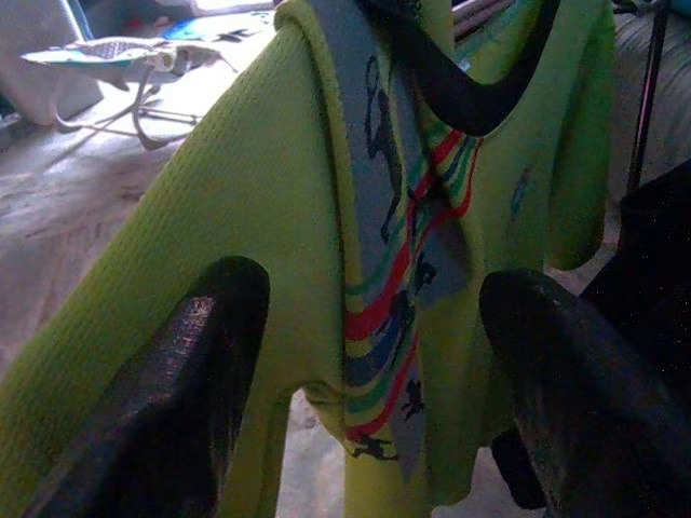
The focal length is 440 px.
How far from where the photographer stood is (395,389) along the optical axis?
191 millimetres

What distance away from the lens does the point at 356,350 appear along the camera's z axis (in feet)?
0.50

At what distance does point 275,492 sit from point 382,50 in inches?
5.65

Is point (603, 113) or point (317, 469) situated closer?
point (603, 113)

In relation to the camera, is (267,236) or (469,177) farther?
(469,177)

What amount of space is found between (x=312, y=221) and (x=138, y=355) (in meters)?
0.06

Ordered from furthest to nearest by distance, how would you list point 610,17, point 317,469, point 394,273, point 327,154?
point 317,469 → point 610,17 → point 394,273 → point 327,154

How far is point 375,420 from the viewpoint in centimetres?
18.9

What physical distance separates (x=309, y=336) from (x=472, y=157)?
0.10m

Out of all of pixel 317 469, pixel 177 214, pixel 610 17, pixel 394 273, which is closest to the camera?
pixel 177 214

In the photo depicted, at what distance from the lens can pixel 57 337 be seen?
74 millimetres

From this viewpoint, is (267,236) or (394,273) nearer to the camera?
(267,236)

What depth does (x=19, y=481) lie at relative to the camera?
71 mm

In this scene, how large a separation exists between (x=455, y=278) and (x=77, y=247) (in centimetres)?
112.3

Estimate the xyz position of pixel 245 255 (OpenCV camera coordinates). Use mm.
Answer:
(-24, -1, 104)

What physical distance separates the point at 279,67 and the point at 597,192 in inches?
14.50

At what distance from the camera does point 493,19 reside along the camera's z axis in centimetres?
18.9

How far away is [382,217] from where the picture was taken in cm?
13.6

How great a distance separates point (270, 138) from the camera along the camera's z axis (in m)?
0.10

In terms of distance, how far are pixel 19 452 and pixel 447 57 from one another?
0.15m

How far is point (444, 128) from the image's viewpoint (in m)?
0.16

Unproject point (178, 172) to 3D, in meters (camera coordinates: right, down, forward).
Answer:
(-0.034, -0.017, 0.087)

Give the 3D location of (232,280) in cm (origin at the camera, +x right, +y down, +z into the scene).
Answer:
(-2.2, 0.4, 8.5)
